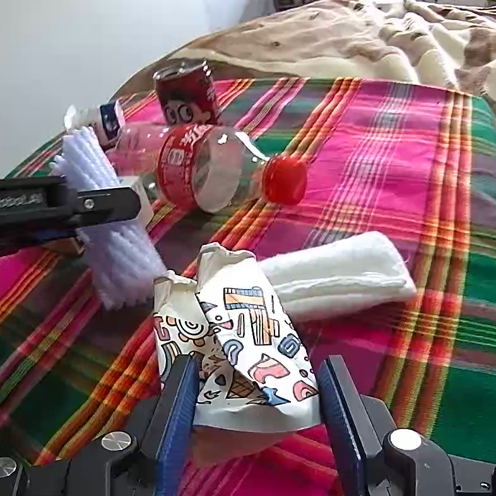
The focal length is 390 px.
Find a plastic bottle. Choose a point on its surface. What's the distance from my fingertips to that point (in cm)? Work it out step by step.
Where the fingertips would meet: pixel (257, 378), depth ≈ 12.9 cm
Plastic bottle: pixel (212, 170), depth ≈ 24.3 cm
Ahead = object depth - fingertip depth = 24.3 - 12.9 = 11.4 cm
Right of the fingertips ≈ -2.8 cm
Down from the fingertips ≈ -10.1 cm
Total distance = √(ahead² + right² + down²) = √(11.4² + (-2.8)² + (-10.1)²) = 15.5 cm
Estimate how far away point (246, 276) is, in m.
0.14
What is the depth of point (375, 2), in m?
1.19
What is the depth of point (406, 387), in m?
0.15
